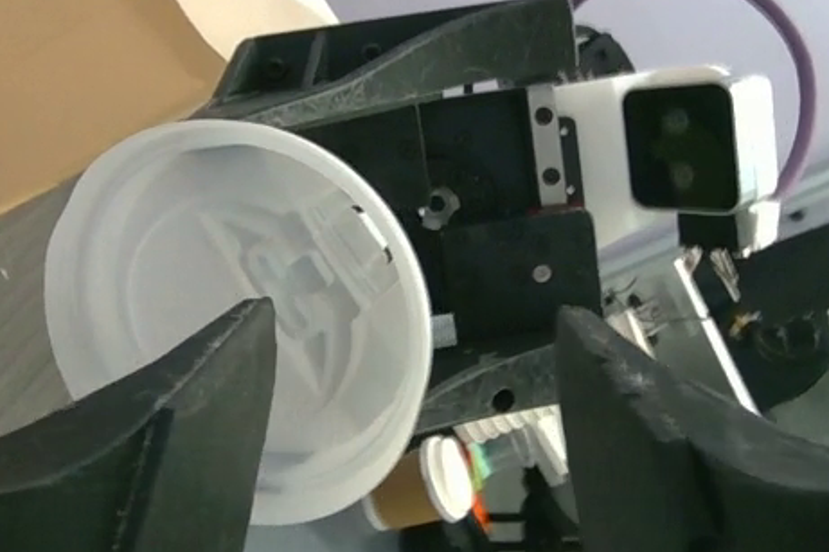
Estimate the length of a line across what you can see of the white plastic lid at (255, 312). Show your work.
Actual size: about 8.9 cm
Edge pixels: (76, 187), (414, 423)
Size in pixels = sqrt((414 - 76)^2 + (423 - 187)^2) = 412 px
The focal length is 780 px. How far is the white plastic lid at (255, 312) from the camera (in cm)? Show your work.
Depth = focal length * actual size / size in pixels = 780 * 8.9 / 412 = 16.8 cm
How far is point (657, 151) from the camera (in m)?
0.26
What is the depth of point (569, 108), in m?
0.27
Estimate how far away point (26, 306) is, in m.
0.54
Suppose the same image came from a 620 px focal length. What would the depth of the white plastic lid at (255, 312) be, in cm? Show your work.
Depth = focal length * actual size / size in pixels = 620 * 8.9 / 412 = 13.4 cm
